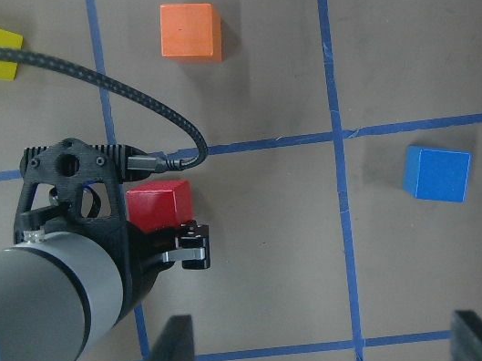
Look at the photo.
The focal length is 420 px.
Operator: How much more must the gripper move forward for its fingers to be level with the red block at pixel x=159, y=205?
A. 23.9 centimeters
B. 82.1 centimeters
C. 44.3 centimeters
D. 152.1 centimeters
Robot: A
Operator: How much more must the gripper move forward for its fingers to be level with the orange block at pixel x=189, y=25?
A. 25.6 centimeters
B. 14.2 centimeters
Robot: A
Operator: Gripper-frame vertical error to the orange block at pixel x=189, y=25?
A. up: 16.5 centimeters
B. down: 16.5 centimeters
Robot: A
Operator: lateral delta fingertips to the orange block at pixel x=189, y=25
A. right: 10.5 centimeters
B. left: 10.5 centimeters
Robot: B
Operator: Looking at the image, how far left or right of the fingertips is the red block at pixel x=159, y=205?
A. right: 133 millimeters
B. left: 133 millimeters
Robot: B
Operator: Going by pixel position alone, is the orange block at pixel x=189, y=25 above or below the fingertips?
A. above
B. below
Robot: A
